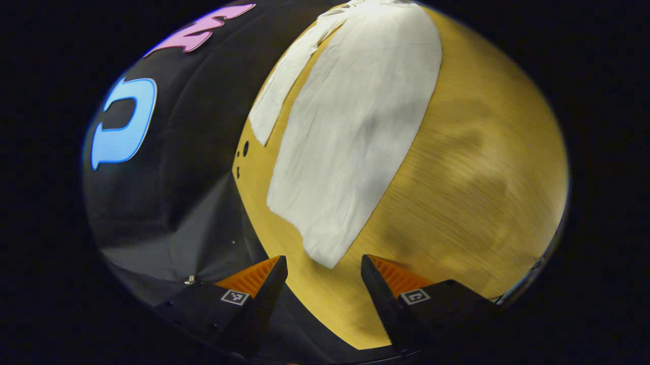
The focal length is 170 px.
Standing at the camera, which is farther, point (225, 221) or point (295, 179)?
point (225, 221)

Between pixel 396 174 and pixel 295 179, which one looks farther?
pixel 295 179

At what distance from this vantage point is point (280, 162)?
0.260 meters

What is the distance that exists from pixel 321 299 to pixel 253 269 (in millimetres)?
125

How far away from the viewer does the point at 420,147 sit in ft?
0.362

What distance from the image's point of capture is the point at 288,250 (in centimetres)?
22.6

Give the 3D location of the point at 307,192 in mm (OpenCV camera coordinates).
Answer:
(-20, 11, 203)

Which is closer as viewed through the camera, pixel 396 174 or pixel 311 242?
pixel 396 174

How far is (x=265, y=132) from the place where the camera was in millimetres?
328

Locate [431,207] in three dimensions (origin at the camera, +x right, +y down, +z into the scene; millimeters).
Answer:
(80, 18, 101)

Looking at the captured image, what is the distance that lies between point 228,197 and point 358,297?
59.9 centimetres

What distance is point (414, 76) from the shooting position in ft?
0.345

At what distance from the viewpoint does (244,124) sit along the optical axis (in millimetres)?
515

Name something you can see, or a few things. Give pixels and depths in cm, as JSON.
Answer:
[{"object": "trousers", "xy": [350, 137], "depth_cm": 16.2}]

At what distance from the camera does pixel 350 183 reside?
158 mm

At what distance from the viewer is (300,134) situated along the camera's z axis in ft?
0.744

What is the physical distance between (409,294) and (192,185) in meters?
0.647

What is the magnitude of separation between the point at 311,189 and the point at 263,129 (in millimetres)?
244
